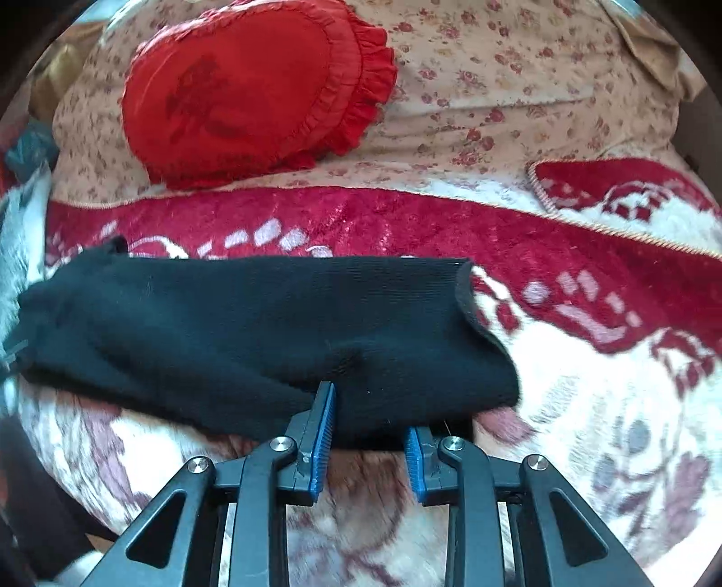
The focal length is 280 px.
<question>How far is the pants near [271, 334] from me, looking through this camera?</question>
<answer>approximately 145 millimeters</answer>
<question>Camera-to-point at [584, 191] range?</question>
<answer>approximately 274 millimeters</answer>
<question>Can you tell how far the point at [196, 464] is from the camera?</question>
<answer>approximately 64 millimeters</answer>
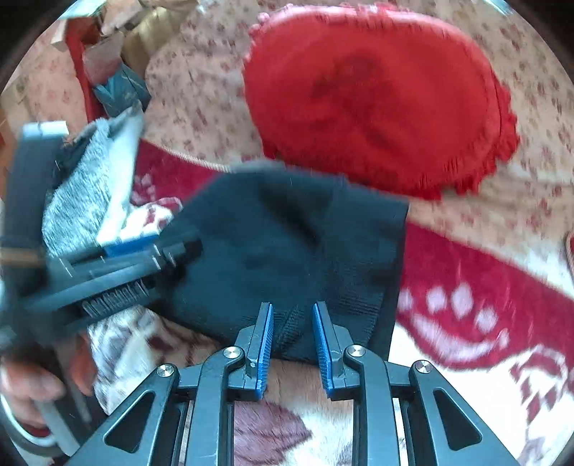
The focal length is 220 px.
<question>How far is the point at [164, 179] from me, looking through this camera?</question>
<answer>approximately 365 millimeters</answer>
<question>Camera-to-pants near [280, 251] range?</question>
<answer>approximately 136 millimeters</answer>
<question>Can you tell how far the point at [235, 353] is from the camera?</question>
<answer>approximately 75 millimeters</answer>
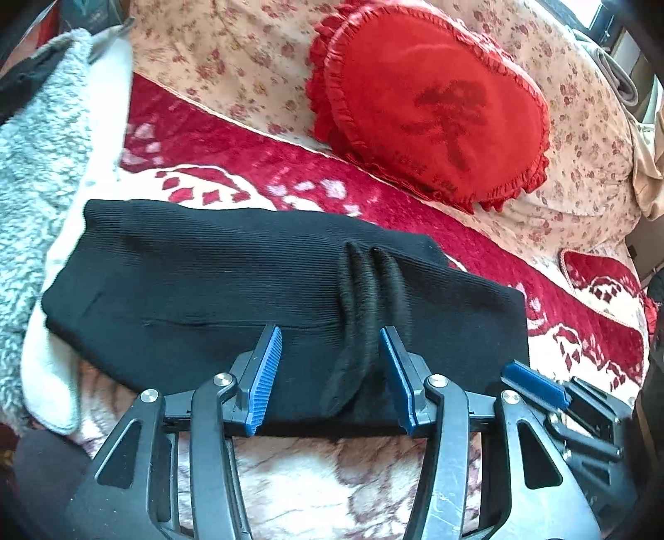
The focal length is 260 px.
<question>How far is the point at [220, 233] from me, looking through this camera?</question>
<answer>approximately 155 millimeters</answer>
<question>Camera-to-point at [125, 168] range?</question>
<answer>approximately 211 millimeters</answer>
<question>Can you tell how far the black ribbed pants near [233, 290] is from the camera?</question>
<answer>approximately 146 millimeters</answer>
